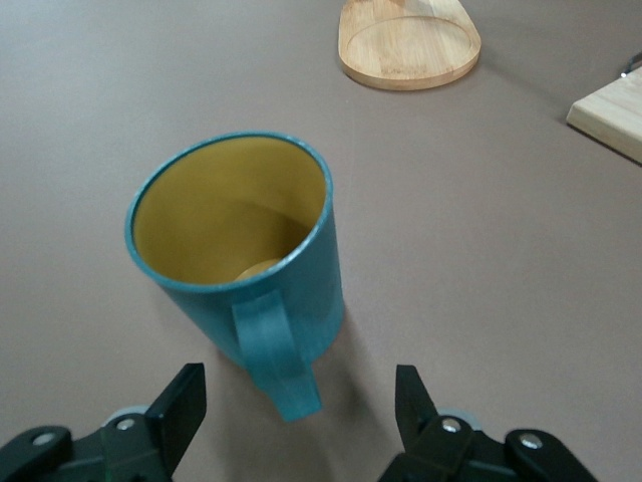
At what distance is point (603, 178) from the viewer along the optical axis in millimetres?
263

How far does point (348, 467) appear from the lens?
17.6 cm

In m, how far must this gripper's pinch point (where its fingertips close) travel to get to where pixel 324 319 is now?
0.034

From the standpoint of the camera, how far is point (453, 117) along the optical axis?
1.050 ft

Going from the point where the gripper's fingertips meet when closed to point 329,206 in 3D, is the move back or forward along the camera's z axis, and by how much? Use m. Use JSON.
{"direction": "back", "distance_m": 0.021}

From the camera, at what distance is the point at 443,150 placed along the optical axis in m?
0.298

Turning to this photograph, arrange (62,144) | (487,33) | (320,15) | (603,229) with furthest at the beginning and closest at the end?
(320,15) > (487,33) > (62,144) > (603,229)

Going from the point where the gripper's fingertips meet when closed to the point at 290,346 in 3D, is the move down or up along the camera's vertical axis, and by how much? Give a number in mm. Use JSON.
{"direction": "up", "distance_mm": 29}

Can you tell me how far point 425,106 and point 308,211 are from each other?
191 millimetres

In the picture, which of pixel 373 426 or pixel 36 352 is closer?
pixel 373 426

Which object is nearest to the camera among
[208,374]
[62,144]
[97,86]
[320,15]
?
[208,374]

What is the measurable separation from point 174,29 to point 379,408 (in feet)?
1.702

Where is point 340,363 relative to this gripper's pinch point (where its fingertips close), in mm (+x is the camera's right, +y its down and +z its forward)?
(19, 0, 43)

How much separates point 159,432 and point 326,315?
86 millimetres

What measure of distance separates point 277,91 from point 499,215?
0.783ft

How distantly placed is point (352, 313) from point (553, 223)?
14.1 cm

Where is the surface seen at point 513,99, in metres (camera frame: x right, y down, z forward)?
(0.159, -0.123, 0.326)

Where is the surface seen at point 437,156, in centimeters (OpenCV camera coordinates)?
(8.6, -6.8, 29.4)

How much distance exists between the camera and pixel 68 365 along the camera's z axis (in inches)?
8.82

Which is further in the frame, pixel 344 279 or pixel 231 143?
pixel 344 279

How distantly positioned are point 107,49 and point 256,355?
1.696 ft

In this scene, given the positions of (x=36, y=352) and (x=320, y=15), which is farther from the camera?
(x=320, y=15)

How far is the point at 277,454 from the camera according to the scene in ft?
0.600

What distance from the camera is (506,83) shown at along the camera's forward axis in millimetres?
341

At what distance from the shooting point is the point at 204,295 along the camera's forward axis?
12.9 centimetres

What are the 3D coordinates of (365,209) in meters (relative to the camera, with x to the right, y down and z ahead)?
(0.029, -0.025, 0.270)

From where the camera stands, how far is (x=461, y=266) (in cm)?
23.3
